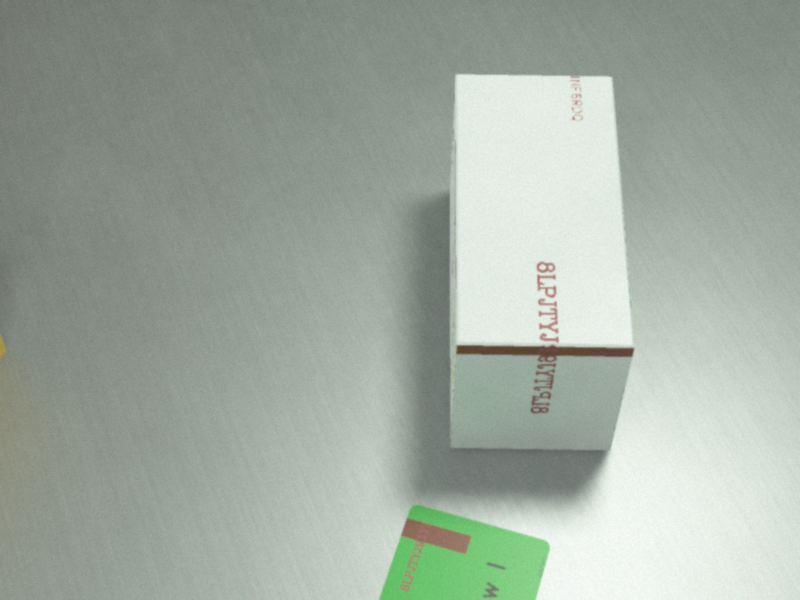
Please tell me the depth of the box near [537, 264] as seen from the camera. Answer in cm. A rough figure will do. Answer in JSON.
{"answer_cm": 55}
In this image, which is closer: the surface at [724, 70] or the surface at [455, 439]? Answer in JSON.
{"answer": "surface at [455, 439]"}
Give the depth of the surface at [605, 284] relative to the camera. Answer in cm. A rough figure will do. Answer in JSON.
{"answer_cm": 55}
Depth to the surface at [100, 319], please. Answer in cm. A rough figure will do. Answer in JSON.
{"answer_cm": 63}
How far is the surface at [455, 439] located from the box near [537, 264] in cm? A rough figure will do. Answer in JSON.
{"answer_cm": 8}
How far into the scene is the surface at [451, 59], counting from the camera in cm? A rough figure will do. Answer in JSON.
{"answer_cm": 71}
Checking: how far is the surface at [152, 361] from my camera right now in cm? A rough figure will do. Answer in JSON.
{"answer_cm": 61}
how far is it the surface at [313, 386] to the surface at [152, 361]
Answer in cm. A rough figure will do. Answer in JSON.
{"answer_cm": 7}
